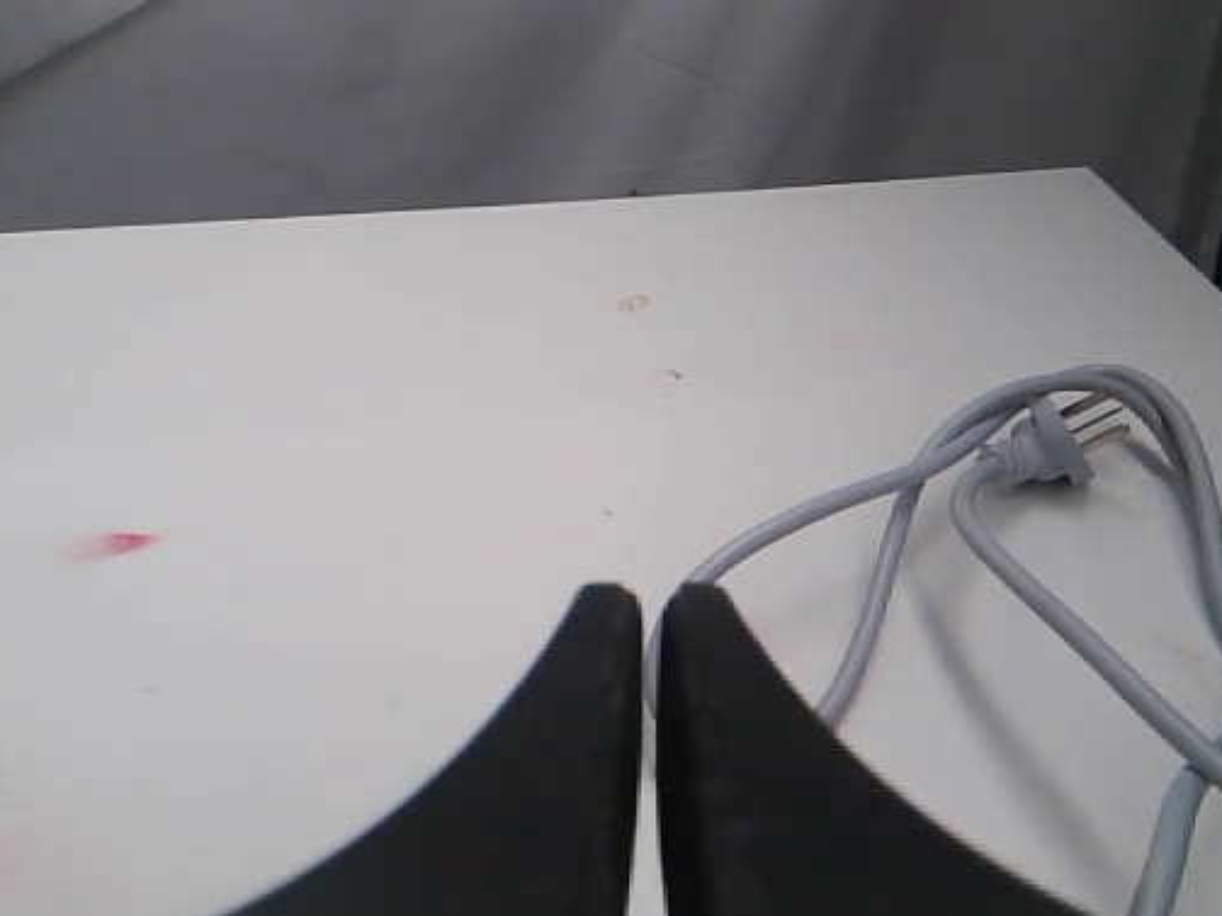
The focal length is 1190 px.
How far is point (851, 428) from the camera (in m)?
0.48
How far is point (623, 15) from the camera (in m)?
0.91
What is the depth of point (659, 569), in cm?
41.1
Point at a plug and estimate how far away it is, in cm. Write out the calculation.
Pixel: (1050, 445)
Opposite edges: (1054, 405), (1057, 480)
Span in the image = √((1057 - 1054)² + (480 - 405)²) = 75 px
Real span ≈ 2.7 cm
Depth = focal length × real span / span in the image = 1190 × 2.7 / 75 = 42.8 cm
